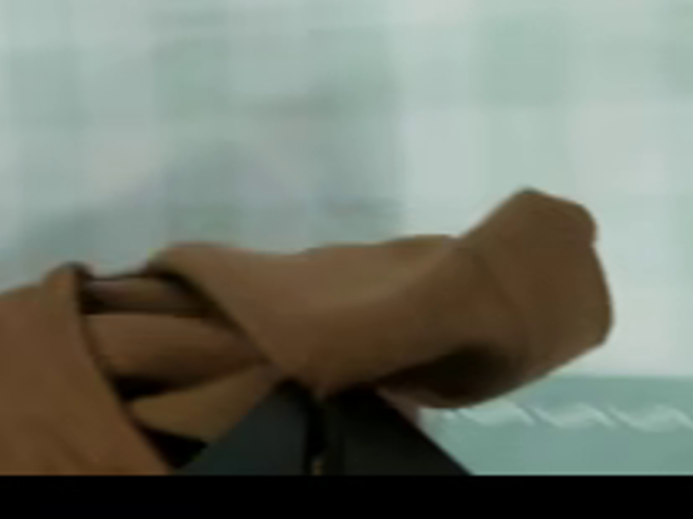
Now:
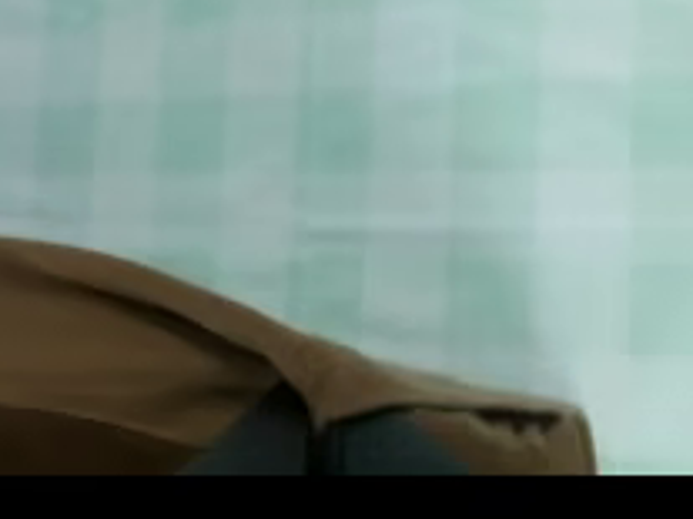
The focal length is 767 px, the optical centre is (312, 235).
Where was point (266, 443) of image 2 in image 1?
on the gripper
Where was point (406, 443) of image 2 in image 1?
on the gripper
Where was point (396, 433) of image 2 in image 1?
on the gripper
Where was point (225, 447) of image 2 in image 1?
on the gripper
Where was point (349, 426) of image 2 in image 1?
on the gripper
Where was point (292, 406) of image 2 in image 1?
on the gripper
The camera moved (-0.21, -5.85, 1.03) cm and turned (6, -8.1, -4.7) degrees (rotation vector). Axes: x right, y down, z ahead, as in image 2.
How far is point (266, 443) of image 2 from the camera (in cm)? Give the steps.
Match in image 1: it moves with the camera, so can't triangulate
Depth ≈ 14.2 cm
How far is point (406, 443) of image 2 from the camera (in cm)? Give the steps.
Match in image 1: it moves with the camera, so can't triangulate
Depth ≈ 14.2 cm
